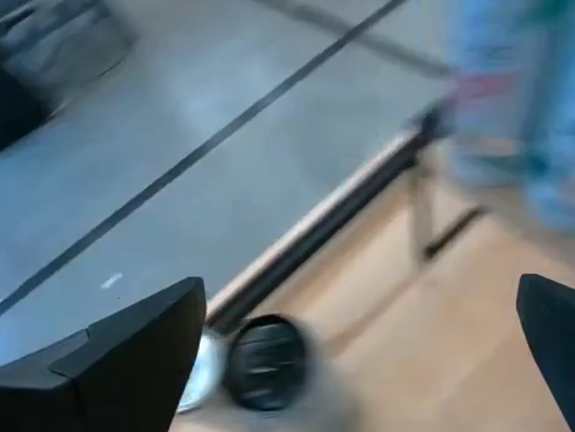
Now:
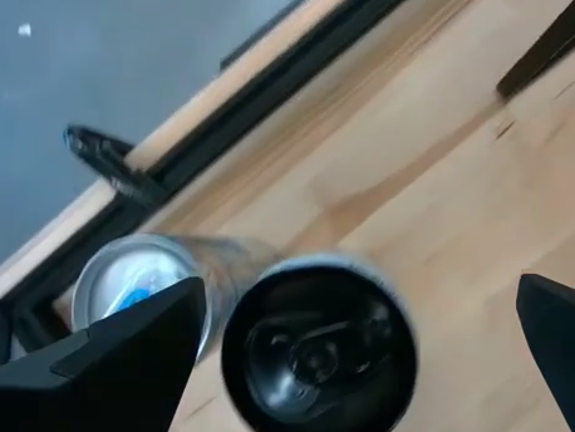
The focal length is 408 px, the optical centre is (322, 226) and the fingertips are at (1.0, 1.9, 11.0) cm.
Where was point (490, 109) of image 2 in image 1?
[413, 276]
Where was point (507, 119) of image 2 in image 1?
[430, 277]
